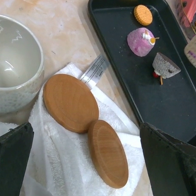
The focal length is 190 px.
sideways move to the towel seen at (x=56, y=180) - left: 1.0in
